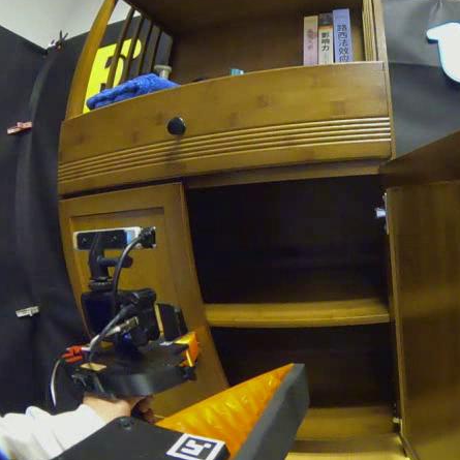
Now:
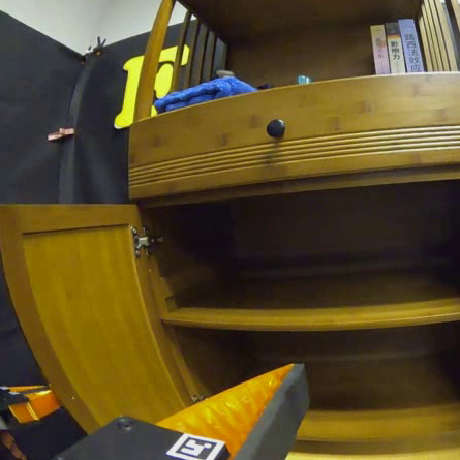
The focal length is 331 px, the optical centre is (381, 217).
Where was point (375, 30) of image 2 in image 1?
[308, 21]
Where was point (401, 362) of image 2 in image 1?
[335, 359]
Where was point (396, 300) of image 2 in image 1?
[307, 298]
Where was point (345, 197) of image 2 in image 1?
[277, 192]
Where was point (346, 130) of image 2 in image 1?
[244, 126]
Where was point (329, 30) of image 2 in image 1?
[271, 22]
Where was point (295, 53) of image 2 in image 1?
[236, 45]
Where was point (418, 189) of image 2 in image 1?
[350, 184]
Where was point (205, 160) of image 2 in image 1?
[119, 158]
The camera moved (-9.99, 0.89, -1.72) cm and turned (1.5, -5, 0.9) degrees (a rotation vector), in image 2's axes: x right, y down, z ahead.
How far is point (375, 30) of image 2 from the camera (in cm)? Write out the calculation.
Same point in image 1: (308, 21)
Lens distortion: too large to triangulate
Estimated depth ≈ 64.3 cm
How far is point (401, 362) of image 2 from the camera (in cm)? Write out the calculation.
Same point in image 1: (335, 359)
Lens distortion: too large to triangulate
Estimated depth ≈ 82.6 cm
